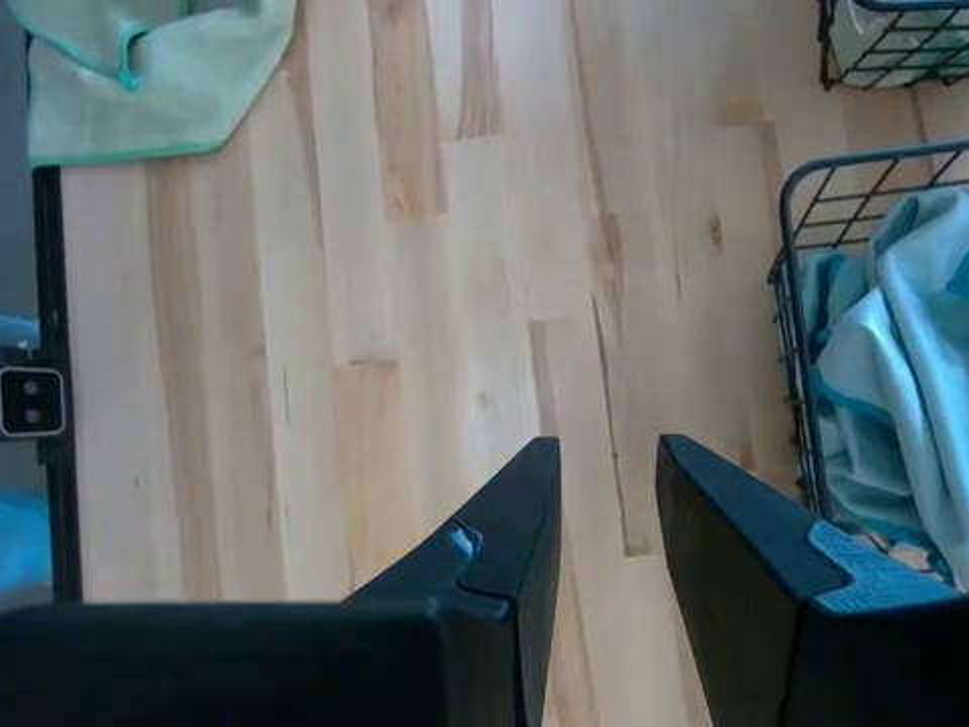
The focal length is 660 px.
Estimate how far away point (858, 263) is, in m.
0.366
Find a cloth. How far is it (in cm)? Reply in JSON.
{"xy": [961, 412], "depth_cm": 28.8}
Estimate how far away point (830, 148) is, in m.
0.425
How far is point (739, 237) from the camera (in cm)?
42.5
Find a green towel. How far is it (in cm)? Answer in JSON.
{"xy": [150, 67], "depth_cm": 43.2}
